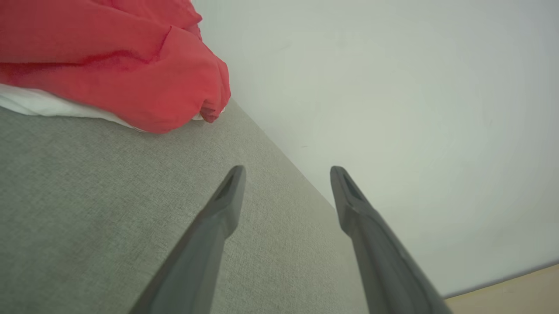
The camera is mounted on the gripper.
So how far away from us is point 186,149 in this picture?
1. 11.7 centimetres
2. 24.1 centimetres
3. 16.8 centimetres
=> 2. 24.1 centimetres
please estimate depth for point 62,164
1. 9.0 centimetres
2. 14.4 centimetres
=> 2. 14.4 centimetres
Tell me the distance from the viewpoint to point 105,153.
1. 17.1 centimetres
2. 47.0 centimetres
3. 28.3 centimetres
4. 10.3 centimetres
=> 1. 17.1 centimetres
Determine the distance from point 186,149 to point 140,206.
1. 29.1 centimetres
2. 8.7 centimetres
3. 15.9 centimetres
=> 2. 8.7 centimetres
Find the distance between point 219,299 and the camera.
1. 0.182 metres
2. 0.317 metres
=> 1. 0.182 metres
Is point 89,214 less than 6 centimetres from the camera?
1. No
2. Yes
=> 1. No
